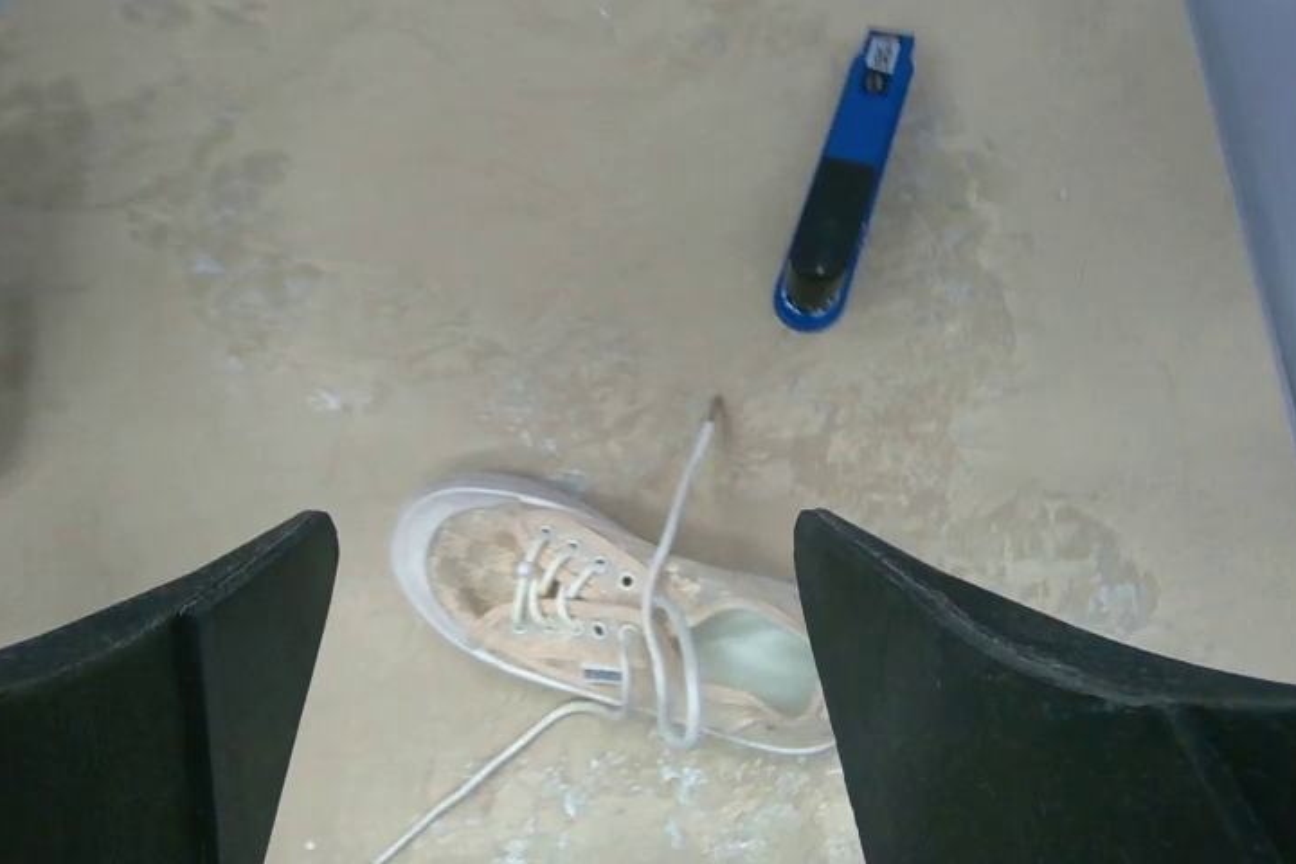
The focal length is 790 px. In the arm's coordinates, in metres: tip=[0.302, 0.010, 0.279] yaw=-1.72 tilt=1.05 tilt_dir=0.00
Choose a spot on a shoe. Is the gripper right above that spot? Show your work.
Shoe: pixel (569, 602)
Spot straight below the gripper: (696, 543)
Error right in the picture ≈ -0.053 m
Error up in the picture ≈ -0.028 m
Picture right, in the arm's axes = (cos(yaw), sin(yaw)) = (cos(-1.72), sin(-1.72)) = (-0.149, -0.989)
Picture up, in the arm's axes = (-sin(yaw), cos(yaw)) = (0.989, -0.149)
Move = error right × picture right + error up × picture up = -0.053 × (-0.149, -0.989) + (-0.028) × (0.989, -0.149) = (-0.020, 0.057) m
New position = tip + move = (0.302, 0.010) + (-0.020, 0.057) = (0.282, 0.067) m
Length of the move = √((-0.020)² + 0.057²) = 0.060 m
Lined up (within 0.02 m)? 0.060 ≥ 0.02, so no
